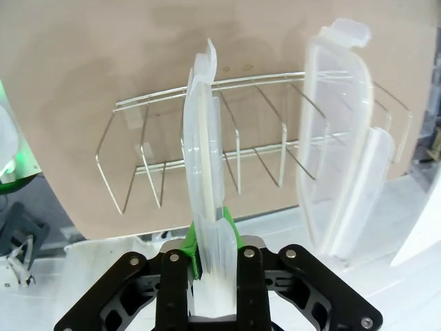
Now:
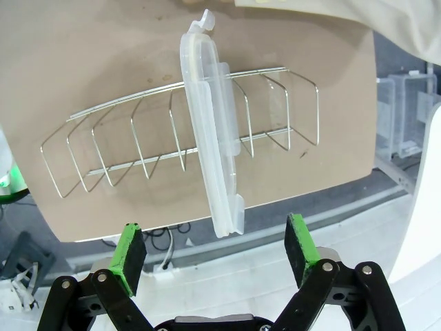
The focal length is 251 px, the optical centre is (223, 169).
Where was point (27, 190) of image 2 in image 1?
[35, 175]
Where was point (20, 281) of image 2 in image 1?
[16, 257]
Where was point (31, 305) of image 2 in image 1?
[27, 281]
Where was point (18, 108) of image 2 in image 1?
[38, 90]
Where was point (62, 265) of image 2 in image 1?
[56, 235]
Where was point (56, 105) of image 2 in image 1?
[95, 88]
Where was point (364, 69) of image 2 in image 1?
[422, 81]
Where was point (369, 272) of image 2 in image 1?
on the gripper
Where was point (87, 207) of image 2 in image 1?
[128, 206]
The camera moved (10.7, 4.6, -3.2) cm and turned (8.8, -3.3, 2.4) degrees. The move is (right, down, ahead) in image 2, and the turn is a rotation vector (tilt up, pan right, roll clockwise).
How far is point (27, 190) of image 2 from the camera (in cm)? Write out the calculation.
Match in image 1: (35, 175)
Lens distortion: too large to triangulate
Estimated depth ≈ 49.2 cm
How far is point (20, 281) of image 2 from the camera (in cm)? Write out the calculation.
Match in image 1: (16, 257)
Lens distortion: too large to triangulate
Estimated depth ≈ 113.0 cm
